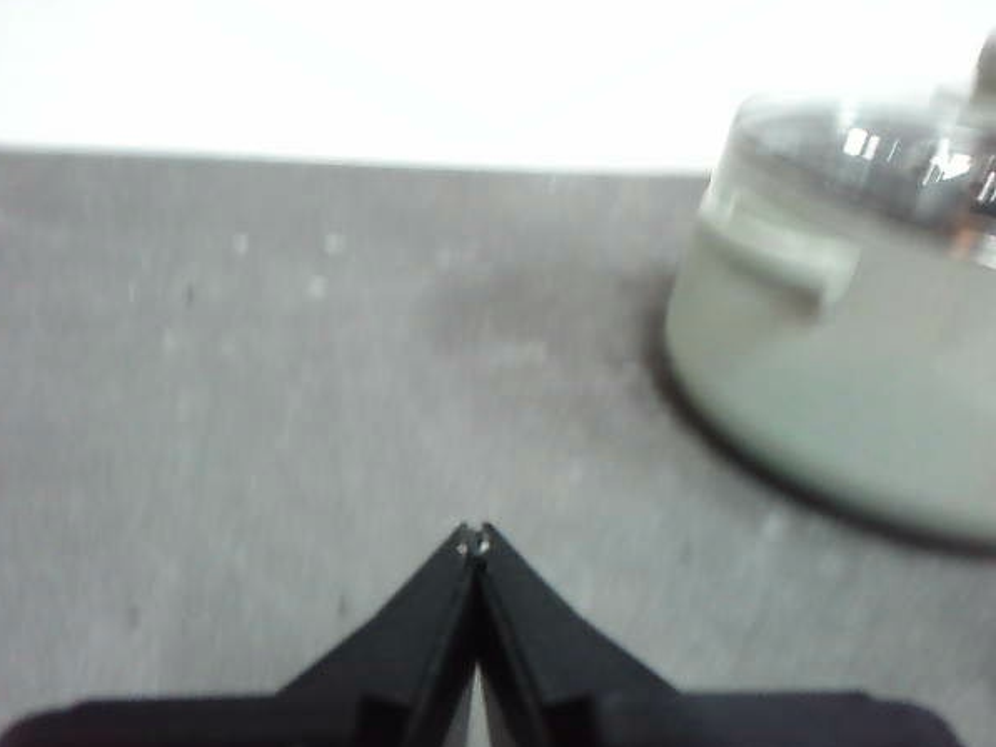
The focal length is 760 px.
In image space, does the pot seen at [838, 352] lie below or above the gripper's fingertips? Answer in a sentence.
The pot seen at [838, 352] appears above the gripper's fingertips in the frame.

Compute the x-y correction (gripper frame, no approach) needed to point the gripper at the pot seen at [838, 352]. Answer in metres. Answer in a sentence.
The in-plane displacement from the gripper axis to the pot seen at [838, 352] amounts to 0.149 m to the right and 0.021 m down.

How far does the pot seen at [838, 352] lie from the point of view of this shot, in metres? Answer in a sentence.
Relative to the camera, the pot seen at [838, 352] sits at a depth of 0.311 m.

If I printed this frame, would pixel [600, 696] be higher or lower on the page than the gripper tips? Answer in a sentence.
Pixel [600, 696] is lower in the frame.

